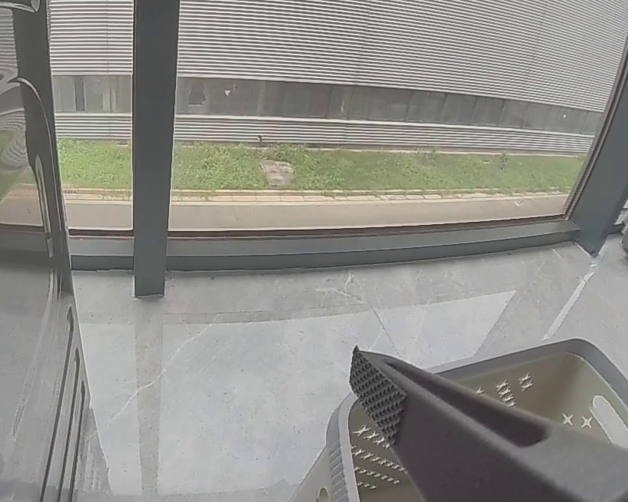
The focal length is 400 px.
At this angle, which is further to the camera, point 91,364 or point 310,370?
point 310,370

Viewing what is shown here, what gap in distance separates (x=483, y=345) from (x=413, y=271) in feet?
0.862

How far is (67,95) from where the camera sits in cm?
60.9

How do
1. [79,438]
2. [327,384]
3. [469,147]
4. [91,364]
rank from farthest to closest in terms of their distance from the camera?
[469,147]
[327,384]
[91,364]
[79,438]

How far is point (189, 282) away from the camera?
2.905ft

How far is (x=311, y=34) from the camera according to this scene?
740mm

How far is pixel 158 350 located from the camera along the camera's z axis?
0.727 metres

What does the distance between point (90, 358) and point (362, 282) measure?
0.650 m

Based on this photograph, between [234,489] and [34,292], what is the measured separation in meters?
0.467

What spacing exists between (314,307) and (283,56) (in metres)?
0.544

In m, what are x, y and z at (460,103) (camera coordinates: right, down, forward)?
(0.384, -0.344, 0.989)

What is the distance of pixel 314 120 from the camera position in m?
0.866

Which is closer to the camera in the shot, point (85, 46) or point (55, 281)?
point (55, 281)

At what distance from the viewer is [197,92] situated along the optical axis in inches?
28.66

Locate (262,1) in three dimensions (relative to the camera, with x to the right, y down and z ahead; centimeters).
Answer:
(-6.9, -46.2, 66.0)

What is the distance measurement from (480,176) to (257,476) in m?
0.964

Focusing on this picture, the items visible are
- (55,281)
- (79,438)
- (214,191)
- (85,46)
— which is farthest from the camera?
(214,191)

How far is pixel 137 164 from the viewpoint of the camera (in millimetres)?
618

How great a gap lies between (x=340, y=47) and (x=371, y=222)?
19.50 inches

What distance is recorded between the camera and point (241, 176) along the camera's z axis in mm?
895

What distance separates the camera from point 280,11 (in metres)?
0.687

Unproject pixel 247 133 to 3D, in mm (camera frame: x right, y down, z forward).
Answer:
(-133, -249, 829)

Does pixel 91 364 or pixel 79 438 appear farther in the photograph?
pixel 91 364
